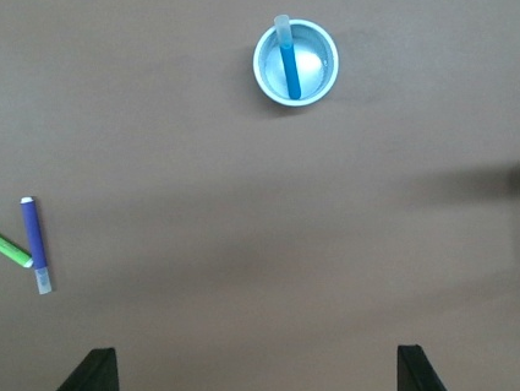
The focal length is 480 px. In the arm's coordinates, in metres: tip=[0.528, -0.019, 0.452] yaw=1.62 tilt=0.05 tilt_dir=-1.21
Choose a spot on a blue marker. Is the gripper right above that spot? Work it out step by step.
Blue marker: pixel (282, 22)
Where the gripper would land: (294, 180)
Offset right in the image ~ -0.009 m
Offset up in the image ~ 0.178 m
Image right, in the arm's axes = (cos(yaw), sin(yaw)) = (cos(1.62), sin(1.62)) = (-0.049, 0.999)
Image up, in the arm's axes = (-sin(yaw), cos(yaw)) = (-0.999, -0.049)
Move = offset right * image right + offset up * image up = -0.009 * (-0.049, 0.999) + 0.178 * (-0.999, -0.049) = (-0.177, -0.018) m
New position = tip + move = (0.528, -0.019) + (-0.177, -0.018) = (0.351, -0.037) m
Length of the move = sqrt((-0.177)**2 + (-0.018)**2) = 0.178 m
Lined up (within 0.02 m)? 0.178 >= 0.02, so no
